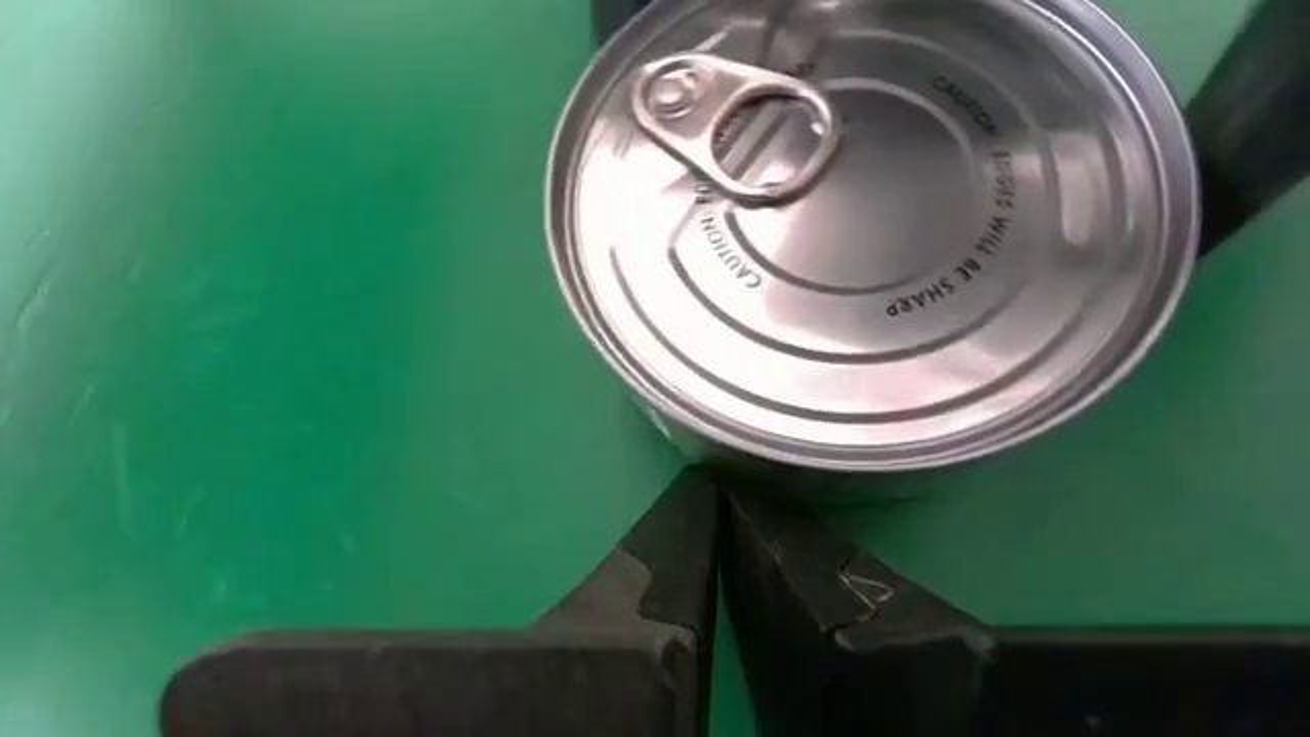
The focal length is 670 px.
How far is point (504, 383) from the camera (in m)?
0.122
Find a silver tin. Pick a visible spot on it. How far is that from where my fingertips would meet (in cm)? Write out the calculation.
Where the fingertips would meet: pixel (721, 491), depth ≈ 11.0 cm
Silver tin: pixel (875, 326), depth ≈ 8.6 cm
Forward = object depth - fingertip depth = 8.6 - 11.0 = -2.4 cm
Right of the fingertips ≈ 1.8 cm
Down from the fingertips ≈ -2.5 cm
Total distance = sqrt(forward^2 + right^2 + down^2) = sqrt((-2.4)^2 + 1.8^2 + (-2.5)^2) = 3.9 cm
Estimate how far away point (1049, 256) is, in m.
0.087
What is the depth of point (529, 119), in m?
0.141
